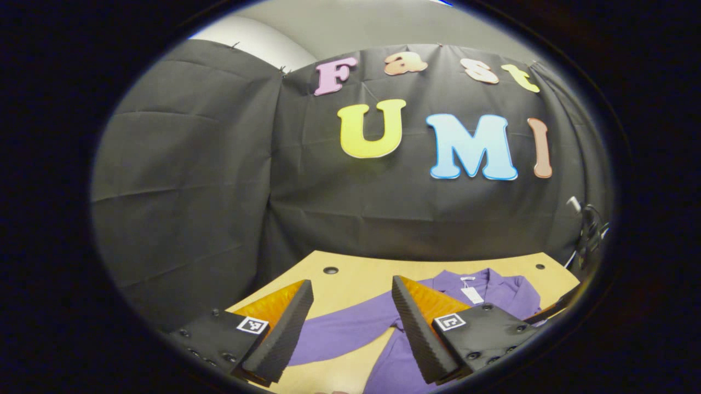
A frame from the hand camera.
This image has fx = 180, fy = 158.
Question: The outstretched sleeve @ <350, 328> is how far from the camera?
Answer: I'd estimate 302 mm.

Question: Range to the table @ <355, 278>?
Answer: The table @ <355, 278> sits about 548 mm away.

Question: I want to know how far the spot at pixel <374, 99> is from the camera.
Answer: The camera is 827 mm from the spot at pixel <374, 99>.

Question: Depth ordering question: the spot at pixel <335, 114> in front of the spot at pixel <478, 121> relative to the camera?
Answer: No.

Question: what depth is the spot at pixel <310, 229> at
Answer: Maybe 952 mm.

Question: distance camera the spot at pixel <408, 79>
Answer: Around 733 mm.

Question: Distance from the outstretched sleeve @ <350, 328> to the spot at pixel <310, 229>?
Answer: Roughly 705 mm.

